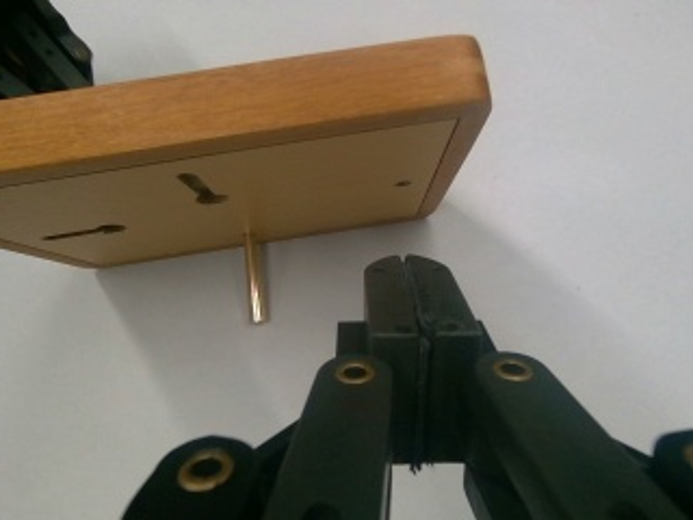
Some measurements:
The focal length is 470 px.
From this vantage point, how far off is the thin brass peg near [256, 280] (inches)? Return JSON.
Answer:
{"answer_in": 8.3}
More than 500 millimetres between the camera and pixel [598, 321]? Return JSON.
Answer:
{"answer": false}
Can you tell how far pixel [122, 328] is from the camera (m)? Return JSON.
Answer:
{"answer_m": 0.213}
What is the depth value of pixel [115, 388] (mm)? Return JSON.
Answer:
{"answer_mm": 197}
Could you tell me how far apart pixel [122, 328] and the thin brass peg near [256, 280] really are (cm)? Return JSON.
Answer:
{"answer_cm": 6.4}
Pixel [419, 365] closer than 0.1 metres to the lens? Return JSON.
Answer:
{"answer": true}
